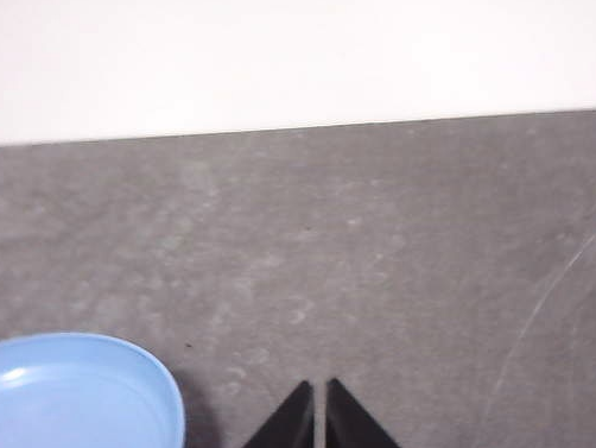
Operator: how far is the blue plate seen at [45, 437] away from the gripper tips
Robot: 0.221 m
